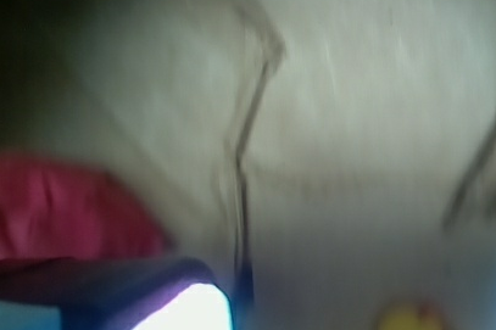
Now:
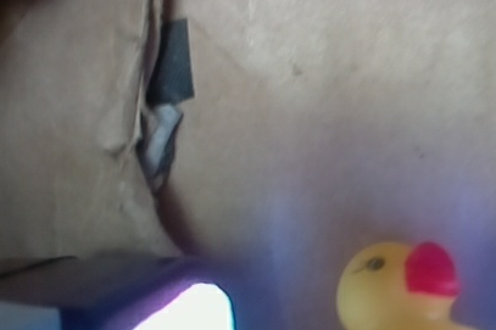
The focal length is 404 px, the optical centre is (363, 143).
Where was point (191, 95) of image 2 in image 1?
[252, 305]
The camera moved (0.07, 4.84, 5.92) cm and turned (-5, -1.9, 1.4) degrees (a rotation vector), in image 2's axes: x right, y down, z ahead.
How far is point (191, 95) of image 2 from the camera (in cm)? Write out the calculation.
Match in image 1: (252, 305)
Lens distortion: small
Corrected for the turn = (252, 305) rotated by (5, 1.9, -1.4) degrees = (273, 267)
Shift in y = 267 - 95 = 172 px
Pixels from centre = 267 - 143 = 124 px
Depth = (focal length * move down - pixels from centre * move ahead) / shift = (404 * 4.84 - 124 * 5.92) / 172 = (1955.36 - 734.08) / 172 = 1221.28 / 172 = 7.1 cm
